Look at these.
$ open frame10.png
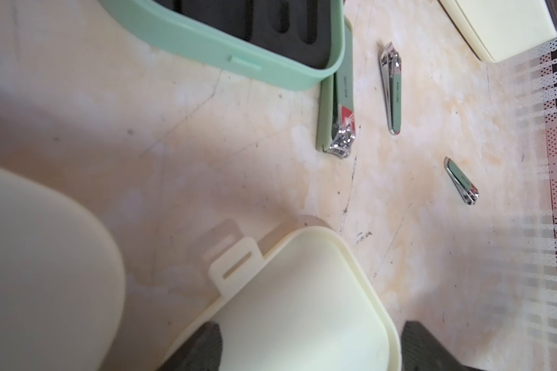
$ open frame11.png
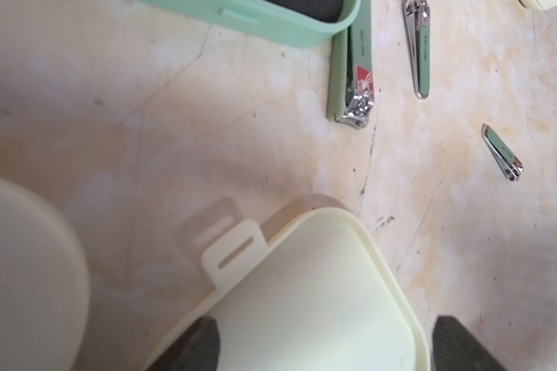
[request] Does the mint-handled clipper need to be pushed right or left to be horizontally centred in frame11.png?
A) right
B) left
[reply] B
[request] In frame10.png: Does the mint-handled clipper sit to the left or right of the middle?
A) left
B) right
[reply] B
